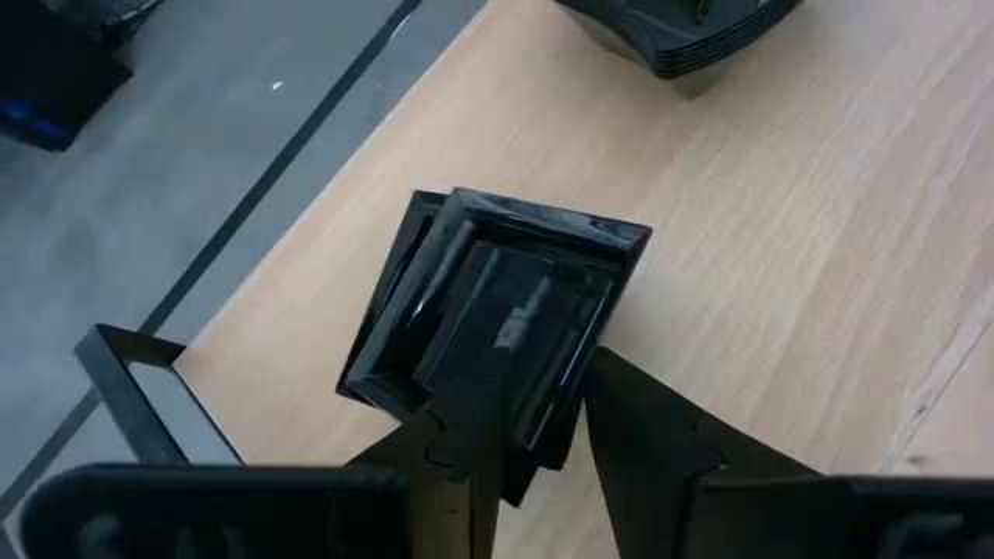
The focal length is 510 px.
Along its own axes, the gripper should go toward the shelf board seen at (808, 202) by 75mm right and 29mm up.
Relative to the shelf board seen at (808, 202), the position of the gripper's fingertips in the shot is lower.
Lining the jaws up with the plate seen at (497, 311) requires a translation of 11mm left and 12mm up.
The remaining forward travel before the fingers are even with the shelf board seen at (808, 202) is 42mm.
